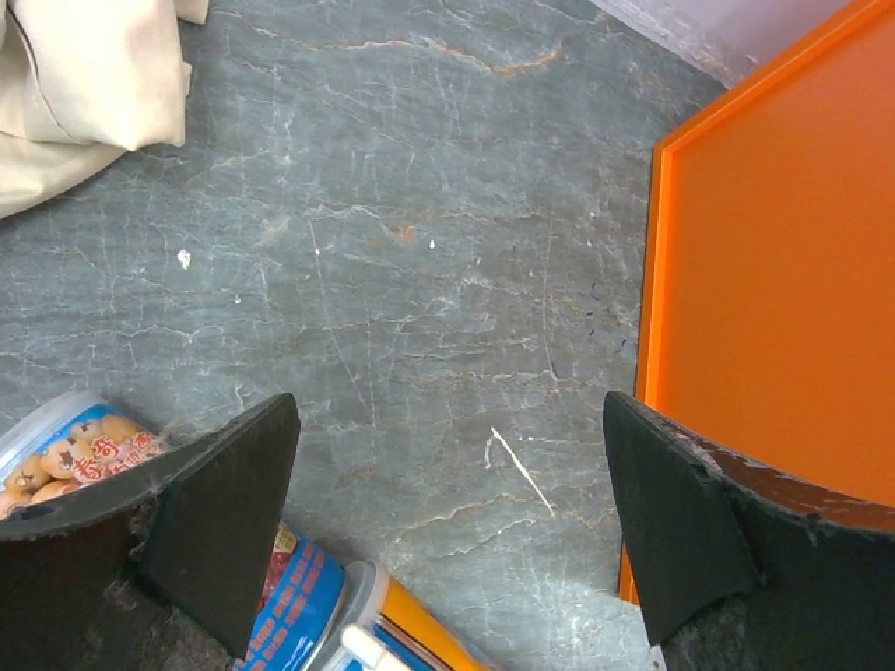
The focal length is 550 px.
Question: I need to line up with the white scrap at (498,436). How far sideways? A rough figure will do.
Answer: right 3cm

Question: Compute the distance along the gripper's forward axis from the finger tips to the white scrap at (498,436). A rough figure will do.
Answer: approximately 9cm

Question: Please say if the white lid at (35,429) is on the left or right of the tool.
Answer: left

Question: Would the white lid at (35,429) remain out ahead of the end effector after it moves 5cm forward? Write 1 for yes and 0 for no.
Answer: 0

